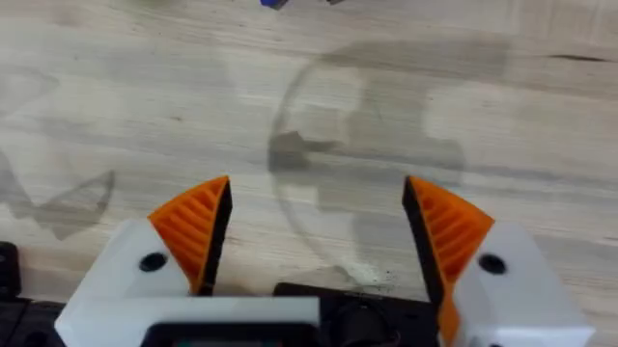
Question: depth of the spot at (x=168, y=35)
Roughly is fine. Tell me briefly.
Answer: Approximately 34 cm.

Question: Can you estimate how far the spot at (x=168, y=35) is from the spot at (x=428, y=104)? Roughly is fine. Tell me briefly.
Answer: Estimated: 26 cm.

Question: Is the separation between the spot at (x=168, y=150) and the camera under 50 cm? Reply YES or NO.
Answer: YES

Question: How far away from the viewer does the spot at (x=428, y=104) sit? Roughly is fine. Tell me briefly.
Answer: It's 34 cm away.

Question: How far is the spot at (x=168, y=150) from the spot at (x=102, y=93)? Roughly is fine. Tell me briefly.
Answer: It's about 8 cm.

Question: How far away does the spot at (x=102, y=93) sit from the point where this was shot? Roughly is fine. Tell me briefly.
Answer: I'd estimate 35 cm.

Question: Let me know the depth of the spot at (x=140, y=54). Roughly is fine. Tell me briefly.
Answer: About 34 cm.

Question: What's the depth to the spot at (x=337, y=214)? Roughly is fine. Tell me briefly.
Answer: It's roughly 38 cm from the lens.

